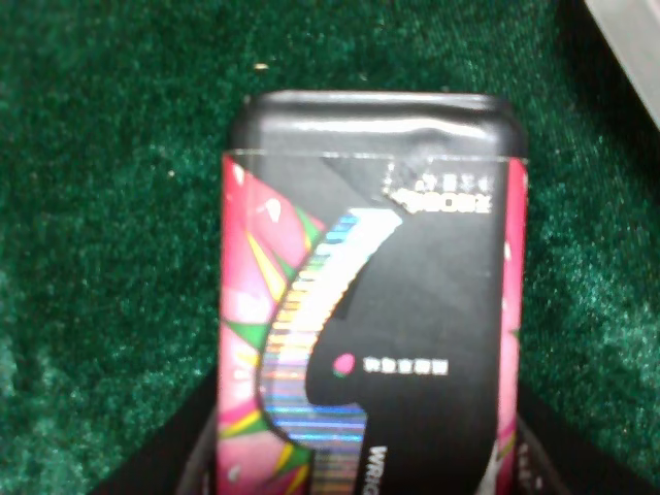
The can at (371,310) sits 7.9 centimetres from the camera.
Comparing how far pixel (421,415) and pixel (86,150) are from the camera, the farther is pixel (86,150).
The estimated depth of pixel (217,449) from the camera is 8.5 centimetres.
